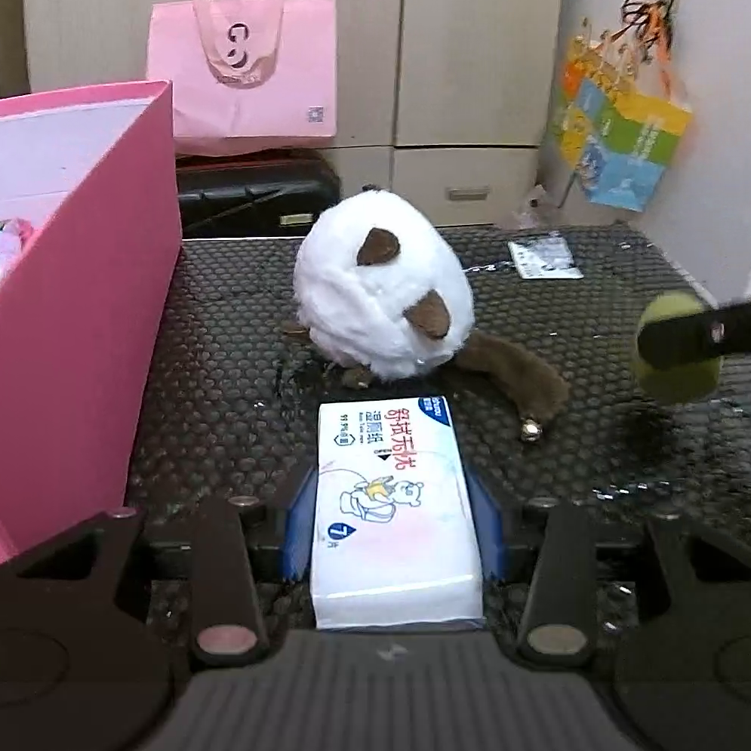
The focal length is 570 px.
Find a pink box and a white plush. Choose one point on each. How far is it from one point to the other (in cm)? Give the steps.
Pink box: pixel (43, 374), depth ≈ 12.2 cm
White plush: pixel (349, 306), depth ≈ 22.3 cm
Offset in the image plane ≈ 7.5 cm
Depth offset = 22.3 - 12.2 = 10.1 cm
Straight-line distance = √(offset in the image plane² + depth offset²) = √(7.5² + 10.1²) = 12.6 cm
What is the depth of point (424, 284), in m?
0.221
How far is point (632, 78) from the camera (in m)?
0.696
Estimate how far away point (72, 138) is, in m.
0.293
